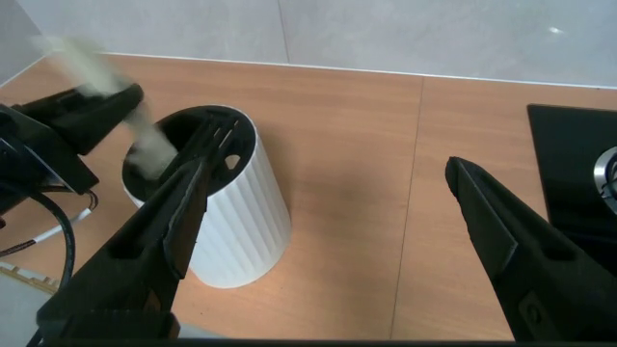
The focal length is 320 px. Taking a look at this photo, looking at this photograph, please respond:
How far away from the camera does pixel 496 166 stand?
0.536 metres

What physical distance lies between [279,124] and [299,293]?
1.174 ft

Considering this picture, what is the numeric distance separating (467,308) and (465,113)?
38.0cm

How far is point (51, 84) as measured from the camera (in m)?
0.888

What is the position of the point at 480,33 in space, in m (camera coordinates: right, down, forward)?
(0.320, -0.258, 0.572)

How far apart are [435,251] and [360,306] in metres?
0.137

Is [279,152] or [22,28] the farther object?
[22,28]

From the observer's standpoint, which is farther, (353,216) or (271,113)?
(271,113)

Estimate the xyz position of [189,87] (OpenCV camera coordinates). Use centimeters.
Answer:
(-29.5, -21.6, 78.5)

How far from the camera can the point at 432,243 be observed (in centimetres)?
45.7

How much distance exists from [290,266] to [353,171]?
0.207 metres

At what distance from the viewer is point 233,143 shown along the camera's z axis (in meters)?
0.355

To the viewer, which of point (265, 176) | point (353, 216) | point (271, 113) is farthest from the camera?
point (271, 113)

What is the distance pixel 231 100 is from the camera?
28.77 inches

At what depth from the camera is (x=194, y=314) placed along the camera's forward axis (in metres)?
0.424

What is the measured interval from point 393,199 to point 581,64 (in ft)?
1.415

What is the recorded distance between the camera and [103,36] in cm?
86.5

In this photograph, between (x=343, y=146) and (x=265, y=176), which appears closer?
(x=265, y=176)

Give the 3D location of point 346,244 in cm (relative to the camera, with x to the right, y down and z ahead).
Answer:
(5.9, 10.7, 47.1)

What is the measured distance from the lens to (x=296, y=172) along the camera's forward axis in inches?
22.83

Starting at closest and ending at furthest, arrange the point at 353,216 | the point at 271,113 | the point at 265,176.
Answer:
1. the point at 265,176
2. the point at 353,216
3. the point at 271,113

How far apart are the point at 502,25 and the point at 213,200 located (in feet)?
1.901

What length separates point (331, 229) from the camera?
49.0 cm
